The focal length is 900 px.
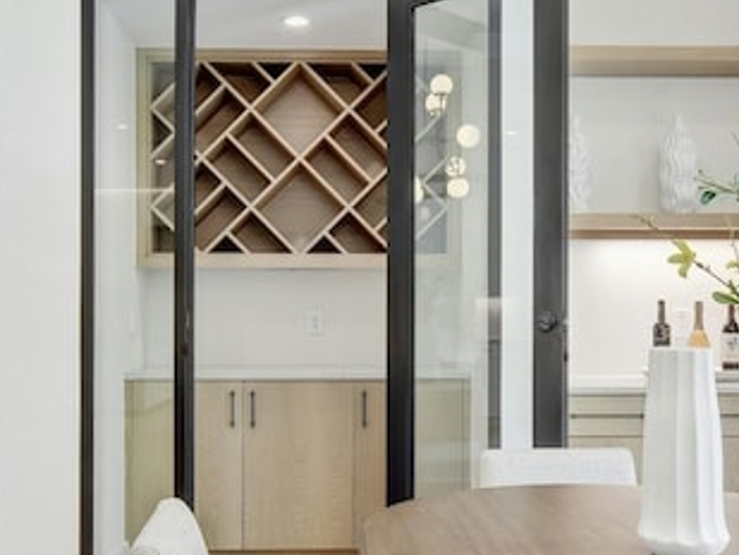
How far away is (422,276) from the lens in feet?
11.2

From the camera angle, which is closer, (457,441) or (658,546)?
(658,546)

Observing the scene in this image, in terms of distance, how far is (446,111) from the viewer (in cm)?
342

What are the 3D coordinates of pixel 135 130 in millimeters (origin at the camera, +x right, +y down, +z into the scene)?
(-915, -573, 3442)

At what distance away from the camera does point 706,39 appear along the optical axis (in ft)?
14.7

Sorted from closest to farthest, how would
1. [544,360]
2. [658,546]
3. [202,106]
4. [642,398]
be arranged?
[658,546], [544,360], [642,398], [202,106]

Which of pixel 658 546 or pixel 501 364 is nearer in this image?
pixel 658 546

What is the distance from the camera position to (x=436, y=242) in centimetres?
341

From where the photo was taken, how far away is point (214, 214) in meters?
4.75

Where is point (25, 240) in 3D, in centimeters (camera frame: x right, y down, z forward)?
(-126, -14, 317)

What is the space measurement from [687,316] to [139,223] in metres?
2.60

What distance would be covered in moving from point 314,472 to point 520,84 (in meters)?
1.96

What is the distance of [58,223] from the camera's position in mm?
3188

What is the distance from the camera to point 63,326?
10.4 ft

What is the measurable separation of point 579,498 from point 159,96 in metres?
2.26

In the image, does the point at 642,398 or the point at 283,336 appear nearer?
the point at 642,398

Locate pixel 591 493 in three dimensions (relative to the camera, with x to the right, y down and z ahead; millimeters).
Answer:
(466, 462, 1968)

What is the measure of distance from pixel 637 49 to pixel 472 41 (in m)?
1.15

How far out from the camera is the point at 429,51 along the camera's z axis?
341cm

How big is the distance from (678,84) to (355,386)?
2.07 meters

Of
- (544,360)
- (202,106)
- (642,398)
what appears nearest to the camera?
(544,360)

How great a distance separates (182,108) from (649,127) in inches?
89.8

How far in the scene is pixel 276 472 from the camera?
4.09 m
